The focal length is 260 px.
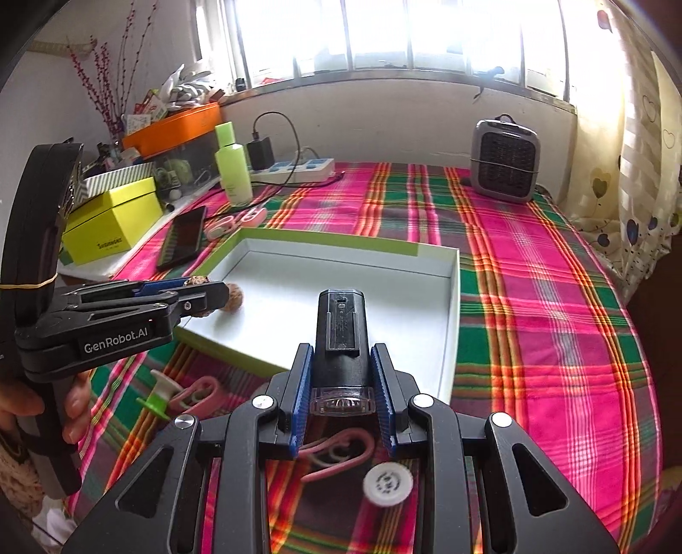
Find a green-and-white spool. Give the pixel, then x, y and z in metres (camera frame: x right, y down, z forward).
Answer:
(160, 394), at (-0.136, 0.083, 0.153)

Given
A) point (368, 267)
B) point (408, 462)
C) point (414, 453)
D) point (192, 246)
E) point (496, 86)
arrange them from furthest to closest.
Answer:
1. point (496, 86)
2. point (192, 246)
3. point (368, 267)
4. point (408, 462)
5. point (414, 453)

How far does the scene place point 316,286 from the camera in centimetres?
25.3

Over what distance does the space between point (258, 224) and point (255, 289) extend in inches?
5.47

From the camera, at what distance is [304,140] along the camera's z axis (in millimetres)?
600

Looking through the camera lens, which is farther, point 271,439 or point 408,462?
point 408,462

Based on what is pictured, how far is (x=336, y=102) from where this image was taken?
1.709 ft

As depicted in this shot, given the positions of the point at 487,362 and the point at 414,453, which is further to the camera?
the point at 487,362

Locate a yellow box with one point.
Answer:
(113, 222)

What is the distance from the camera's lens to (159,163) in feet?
1.654

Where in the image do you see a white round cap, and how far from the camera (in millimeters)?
[387,484], 110 millimeters

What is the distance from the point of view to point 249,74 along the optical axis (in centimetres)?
50.6

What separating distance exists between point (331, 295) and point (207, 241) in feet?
0.978

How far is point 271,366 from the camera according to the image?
0.158m

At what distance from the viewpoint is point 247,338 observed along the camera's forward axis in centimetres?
21.5

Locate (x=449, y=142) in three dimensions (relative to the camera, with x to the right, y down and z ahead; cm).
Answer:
(26.2, -34.2, 51.8)

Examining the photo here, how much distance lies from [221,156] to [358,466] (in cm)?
45.6

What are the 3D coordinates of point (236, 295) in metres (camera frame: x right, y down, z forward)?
(-0.095, 0.009, 0.231)

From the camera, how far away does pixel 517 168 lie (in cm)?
31.1

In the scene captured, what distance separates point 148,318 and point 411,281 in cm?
21.4
